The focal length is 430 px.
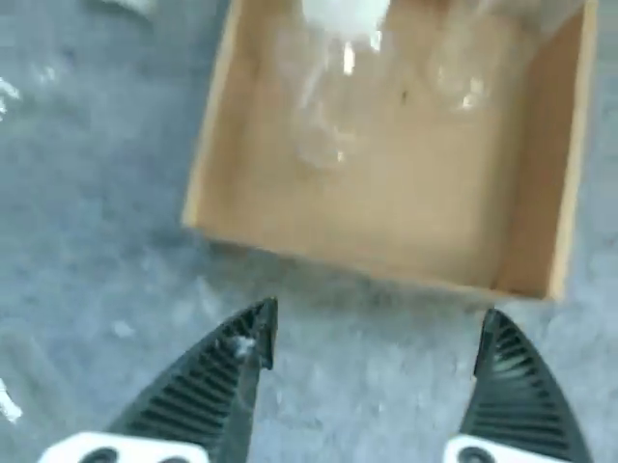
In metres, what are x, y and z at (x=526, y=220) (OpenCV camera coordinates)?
(0.094, -0.005, 0.198)

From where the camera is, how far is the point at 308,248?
21.1cm

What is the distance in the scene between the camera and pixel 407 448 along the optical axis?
0.657 ft

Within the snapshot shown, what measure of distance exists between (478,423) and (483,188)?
15.3 cm

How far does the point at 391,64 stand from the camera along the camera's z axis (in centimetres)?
22.3

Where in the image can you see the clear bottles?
(323, 107)

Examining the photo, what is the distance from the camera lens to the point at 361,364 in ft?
0.673

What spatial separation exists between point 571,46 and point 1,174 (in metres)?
0.276

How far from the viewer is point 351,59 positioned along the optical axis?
8.80 inches

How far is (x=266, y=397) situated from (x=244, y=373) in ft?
0.376

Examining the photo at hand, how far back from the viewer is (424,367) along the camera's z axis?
205 millimetres

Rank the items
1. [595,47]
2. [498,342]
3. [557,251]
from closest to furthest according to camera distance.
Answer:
[498,342], [557,251], [595,47]

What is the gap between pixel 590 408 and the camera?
20.1 cm

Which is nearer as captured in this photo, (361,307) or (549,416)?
(549,416)

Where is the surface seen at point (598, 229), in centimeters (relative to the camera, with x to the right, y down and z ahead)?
(13.5, -0.1, 21.2)

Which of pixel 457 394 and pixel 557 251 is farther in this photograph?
pixel 457 394

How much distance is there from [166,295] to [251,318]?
4.42 inches

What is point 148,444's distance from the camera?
7.3 centimetres
